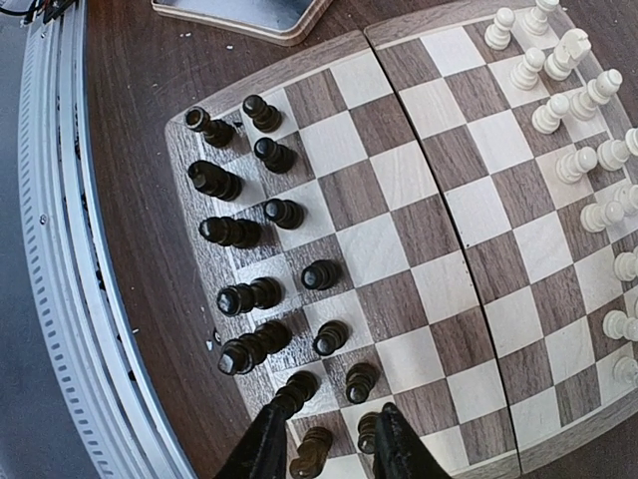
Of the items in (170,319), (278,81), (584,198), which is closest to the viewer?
(584,198)

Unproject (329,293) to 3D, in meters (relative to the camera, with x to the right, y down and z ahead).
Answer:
(0.003, 0.029, 0.174)

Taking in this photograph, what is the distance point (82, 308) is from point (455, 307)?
0.949ft

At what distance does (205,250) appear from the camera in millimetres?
191

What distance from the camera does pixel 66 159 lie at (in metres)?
0.256

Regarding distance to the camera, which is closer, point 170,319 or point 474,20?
point 474,20

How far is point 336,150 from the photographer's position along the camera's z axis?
0.583ft

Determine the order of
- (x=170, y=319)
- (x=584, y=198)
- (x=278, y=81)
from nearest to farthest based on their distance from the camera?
(x=584, y=198) → (x=278, y=81) → (x=170, y=319)

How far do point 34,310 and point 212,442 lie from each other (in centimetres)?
23.2

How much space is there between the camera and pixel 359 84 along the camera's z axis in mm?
177

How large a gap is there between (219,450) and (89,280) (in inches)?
6.87

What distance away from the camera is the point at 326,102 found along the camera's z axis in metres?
0.181

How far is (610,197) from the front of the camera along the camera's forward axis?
145 mm

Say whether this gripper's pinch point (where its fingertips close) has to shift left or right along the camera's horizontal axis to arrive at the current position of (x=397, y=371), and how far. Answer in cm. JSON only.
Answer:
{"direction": "right", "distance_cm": 3.6}

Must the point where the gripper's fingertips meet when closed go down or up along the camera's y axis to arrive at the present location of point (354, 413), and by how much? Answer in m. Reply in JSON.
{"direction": "down", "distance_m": 0.041}

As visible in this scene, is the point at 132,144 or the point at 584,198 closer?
the point at 584,198

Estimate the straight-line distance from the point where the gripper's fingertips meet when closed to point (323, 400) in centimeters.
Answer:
8.6

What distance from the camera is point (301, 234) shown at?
179 mm

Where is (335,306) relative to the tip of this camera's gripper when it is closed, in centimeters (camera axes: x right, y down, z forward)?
(0.4, -1.8, 8.1)

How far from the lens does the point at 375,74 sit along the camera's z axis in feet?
0.577

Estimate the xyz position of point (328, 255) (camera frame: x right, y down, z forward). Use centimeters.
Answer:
(0.2, 1.0, 17.5)

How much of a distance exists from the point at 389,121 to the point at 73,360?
0.325 m

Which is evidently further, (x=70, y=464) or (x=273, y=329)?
(x=70, y=464)

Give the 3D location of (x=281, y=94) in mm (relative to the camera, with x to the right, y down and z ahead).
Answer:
(-25, -84, 186)

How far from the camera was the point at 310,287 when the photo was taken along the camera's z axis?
5.90 inches

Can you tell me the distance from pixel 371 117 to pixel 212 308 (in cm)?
14.0

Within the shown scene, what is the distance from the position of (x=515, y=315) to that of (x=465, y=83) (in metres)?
0.129
